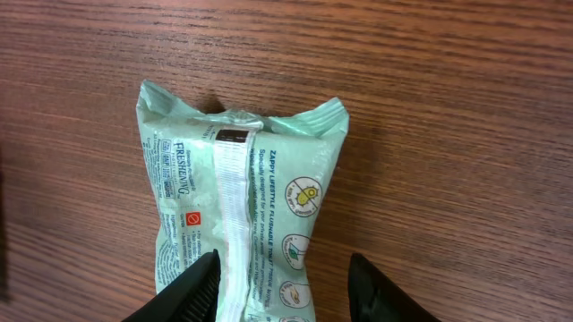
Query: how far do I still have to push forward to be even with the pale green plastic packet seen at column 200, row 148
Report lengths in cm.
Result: 1.7 centimeters or so.
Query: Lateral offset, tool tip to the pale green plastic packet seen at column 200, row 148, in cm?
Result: Should be 2.8 centimeters to the left.
